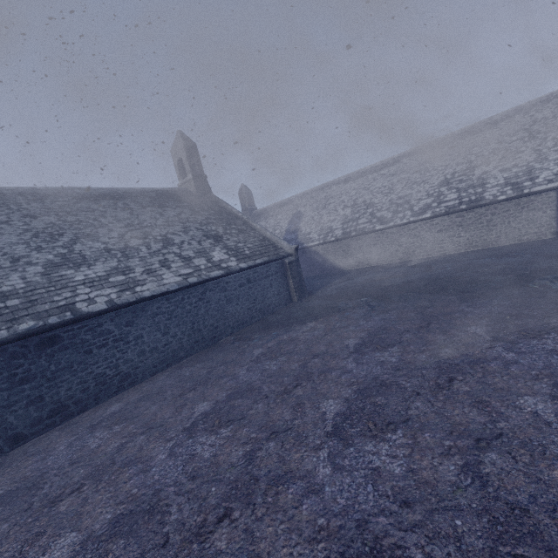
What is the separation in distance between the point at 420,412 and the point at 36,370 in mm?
9813

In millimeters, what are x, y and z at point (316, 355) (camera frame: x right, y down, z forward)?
(1142, 2296, 8398)

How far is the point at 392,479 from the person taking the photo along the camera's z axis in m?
3.76

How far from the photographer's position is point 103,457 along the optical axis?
19.6 feet

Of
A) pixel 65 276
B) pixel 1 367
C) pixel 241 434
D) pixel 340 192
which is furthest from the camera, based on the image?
pixel 340 192

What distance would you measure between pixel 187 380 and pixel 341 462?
6157 millimetres

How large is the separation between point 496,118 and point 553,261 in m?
15.8

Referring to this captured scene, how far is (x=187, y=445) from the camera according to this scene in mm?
5629

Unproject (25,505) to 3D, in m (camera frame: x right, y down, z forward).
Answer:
(-4.64, 4.15, 5.11)

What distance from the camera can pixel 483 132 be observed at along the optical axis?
70.0ft

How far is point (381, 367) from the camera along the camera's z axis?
22.1 feet

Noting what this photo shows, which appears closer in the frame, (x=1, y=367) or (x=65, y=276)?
(x=1, y=367)

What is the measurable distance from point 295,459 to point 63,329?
7.98m

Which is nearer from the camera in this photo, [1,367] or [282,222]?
[1,367]

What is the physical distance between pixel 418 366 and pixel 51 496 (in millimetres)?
7748

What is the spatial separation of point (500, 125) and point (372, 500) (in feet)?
88.8

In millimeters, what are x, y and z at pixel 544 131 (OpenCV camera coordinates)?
(17202, -9576, 18078)

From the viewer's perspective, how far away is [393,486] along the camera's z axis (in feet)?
12.0

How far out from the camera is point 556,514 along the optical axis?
2904 mm

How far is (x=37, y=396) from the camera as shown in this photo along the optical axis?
25.7ft

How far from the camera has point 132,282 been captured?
34.8 ft

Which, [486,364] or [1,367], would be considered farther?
[1,367]

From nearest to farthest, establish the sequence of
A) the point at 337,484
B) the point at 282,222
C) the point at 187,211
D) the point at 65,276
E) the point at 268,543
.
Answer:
the point at 268,543 → the point at 337,484 → the point at 65,276 → the point at 187,211 → the point at 282,222
